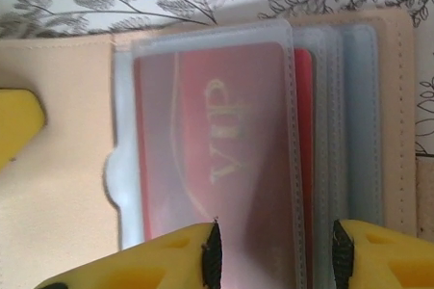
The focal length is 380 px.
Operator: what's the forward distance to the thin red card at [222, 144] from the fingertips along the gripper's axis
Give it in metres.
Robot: 0.022 metres
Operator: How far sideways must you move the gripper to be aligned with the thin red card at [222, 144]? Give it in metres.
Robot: left 0.015 metres
